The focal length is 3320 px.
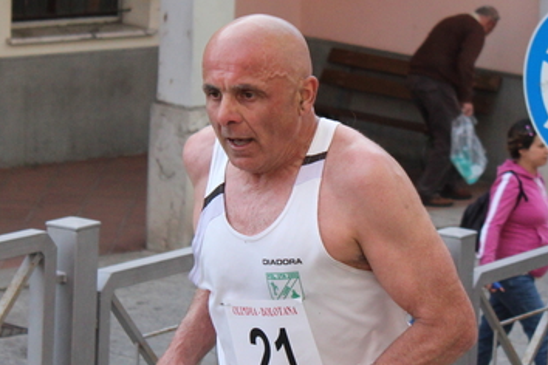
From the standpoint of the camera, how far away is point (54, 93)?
2277cm

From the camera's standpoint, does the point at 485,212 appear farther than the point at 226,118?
Yes

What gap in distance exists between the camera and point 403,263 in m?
6.19

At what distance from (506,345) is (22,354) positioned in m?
1.50

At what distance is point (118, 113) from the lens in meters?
23.5

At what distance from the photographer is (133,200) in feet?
69.4

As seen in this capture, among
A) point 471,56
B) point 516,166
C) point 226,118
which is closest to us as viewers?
point 226,118

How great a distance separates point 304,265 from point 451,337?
308 millimetres

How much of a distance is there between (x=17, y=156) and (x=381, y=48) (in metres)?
3.98

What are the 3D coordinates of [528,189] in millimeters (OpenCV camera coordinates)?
(1049, 29, 13671)

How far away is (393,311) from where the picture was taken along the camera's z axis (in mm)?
6432

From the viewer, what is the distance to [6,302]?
798cm

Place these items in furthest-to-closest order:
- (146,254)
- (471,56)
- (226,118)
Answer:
1. (471,56)
2. (146,254)
3. (226,118)

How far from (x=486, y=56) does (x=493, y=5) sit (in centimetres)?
38

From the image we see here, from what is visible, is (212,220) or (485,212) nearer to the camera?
(212,220)

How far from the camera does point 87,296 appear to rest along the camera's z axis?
8.29 metres

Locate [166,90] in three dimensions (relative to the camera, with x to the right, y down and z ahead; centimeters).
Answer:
(-61, -52, 1879)

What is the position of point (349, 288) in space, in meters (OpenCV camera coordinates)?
(0.14, 0.20, 6.30)

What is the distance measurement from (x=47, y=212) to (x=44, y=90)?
8.97 feet

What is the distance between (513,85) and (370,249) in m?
17.2

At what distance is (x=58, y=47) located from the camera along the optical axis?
22761 millimetres

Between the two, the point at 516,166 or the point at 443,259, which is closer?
the point at 443,259

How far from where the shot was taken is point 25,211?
20086 mm
